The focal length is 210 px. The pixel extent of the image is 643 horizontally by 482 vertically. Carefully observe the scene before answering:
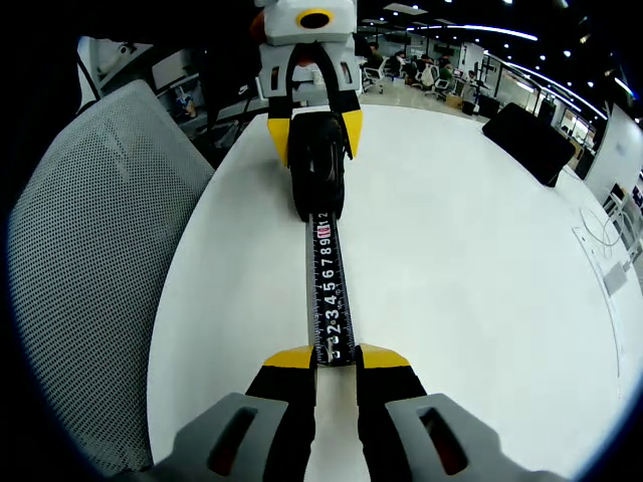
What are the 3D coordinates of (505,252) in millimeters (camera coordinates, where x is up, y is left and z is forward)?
(-6, -180, 163)

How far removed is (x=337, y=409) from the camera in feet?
0.328

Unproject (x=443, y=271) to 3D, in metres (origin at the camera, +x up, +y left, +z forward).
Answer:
(-0.020, -0.093, 0.156)

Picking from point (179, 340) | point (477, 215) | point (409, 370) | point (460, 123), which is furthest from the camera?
point (460, 123)

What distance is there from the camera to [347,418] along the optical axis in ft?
0.314

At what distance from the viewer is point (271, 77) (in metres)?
0.144

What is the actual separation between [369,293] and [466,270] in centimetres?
9.0

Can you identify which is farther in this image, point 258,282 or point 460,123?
point 460,123

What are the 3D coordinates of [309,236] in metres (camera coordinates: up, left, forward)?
(0.008, 0.015, 0.167)

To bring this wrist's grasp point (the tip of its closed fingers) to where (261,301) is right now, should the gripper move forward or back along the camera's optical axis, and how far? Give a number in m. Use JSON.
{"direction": "forward", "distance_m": 0.021}

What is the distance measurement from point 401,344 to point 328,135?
0.159m

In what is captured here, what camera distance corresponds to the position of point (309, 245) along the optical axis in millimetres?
162

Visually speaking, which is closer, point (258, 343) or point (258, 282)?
point (258, 343)

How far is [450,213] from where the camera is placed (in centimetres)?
19.7

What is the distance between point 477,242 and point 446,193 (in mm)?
74

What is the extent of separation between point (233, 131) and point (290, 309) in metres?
1.520

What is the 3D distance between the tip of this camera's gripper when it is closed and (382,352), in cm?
4.3

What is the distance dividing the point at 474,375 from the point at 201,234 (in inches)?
10.58

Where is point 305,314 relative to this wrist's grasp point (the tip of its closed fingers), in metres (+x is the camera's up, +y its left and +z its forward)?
(0.015, 0.020, 0.014)

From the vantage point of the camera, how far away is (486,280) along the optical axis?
0.147 m

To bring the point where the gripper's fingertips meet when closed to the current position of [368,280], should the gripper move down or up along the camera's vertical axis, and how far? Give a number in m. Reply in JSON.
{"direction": "up", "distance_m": 0.037}

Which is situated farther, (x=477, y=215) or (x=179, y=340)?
(x=477, y=215)

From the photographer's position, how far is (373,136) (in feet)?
1.026

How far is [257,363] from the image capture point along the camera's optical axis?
4.66 inches

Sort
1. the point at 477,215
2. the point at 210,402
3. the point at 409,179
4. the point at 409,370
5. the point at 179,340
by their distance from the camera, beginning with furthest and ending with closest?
1. the point at 409,179
2. the point at 477,215
3. the point at 179,340
4. the point at 210,402
5. the point at 409,370

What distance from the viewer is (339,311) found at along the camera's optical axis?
13.2 centimetres

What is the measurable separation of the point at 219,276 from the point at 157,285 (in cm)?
9.7
